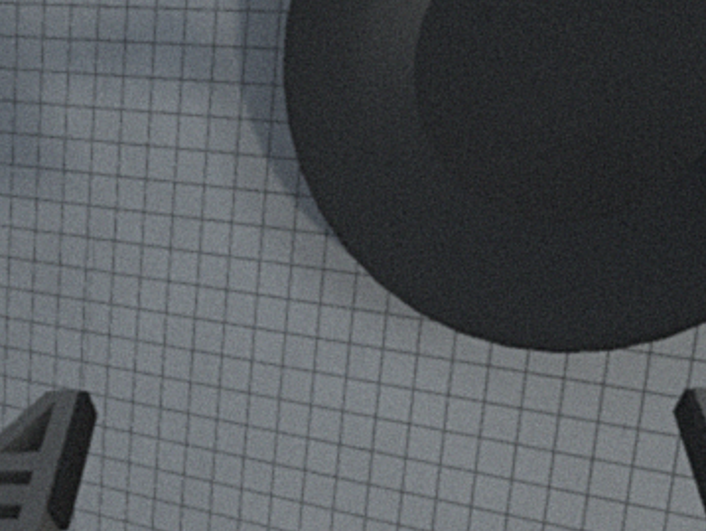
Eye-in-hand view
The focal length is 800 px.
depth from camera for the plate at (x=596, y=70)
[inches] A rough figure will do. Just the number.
8
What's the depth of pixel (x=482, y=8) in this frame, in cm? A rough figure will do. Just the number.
22
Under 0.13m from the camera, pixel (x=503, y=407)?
No.
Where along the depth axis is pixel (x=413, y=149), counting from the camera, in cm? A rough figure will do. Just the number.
23
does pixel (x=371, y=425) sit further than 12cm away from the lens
Yes.
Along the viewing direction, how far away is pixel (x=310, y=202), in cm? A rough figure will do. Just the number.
25
